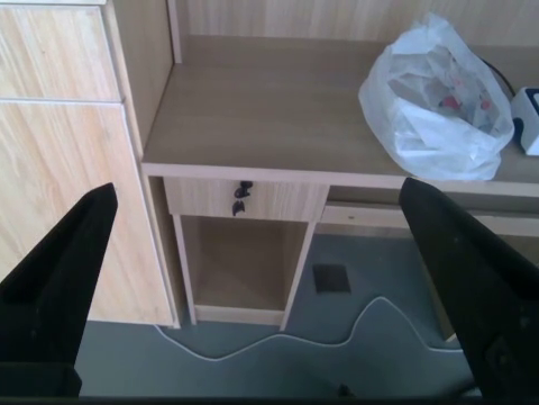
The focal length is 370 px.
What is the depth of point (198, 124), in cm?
59.1
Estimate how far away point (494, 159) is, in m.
0.51
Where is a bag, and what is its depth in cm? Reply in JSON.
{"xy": [432, 100], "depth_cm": 63.2}
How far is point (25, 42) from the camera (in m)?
0.41
